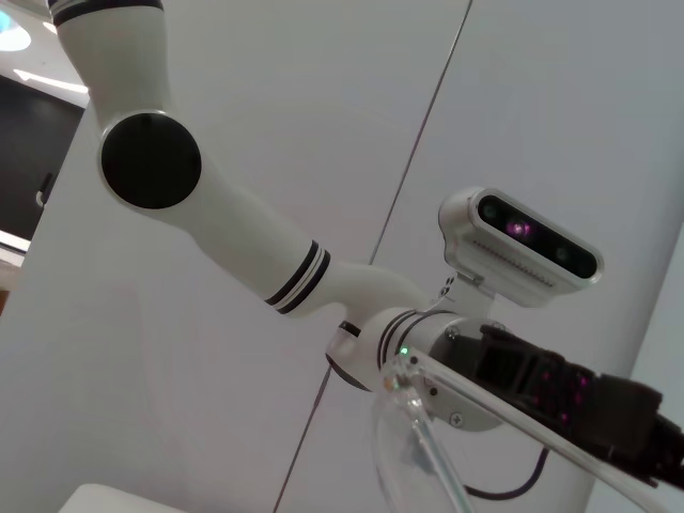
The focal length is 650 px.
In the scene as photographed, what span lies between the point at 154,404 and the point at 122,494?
9.7 centimetres

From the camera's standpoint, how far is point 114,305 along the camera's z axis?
0.71m

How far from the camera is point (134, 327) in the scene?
717 mm

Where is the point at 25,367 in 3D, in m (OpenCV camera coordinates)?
(-0.346, 0.116, 0.699)

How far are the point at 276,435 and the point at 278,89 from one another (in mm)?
395

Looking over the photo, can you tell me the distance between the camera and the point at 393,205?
29.78 inches

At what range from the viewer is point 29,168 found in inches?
167.61

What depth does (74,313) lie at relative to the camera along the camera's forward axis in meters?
0.71

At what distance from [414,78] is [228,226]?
42.6cm

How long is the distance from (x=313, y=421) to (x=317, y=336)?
0.325 ft

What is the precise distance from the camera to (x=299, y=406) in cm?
74.7

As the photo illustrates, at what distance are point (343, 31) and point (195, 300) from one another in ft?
1.15

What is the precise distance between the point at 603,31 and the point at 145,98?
62.1cm

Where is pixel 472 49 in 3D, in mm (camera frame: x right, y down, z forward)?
(146, -246, 768)

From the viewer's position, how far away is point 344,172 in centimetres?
74.7

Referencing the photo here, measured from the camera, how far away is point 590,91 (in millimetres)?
793

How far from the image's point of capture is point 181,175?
0.38 metres

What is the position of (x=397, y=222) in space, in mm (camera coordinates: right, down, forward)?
(56, -42, 757)
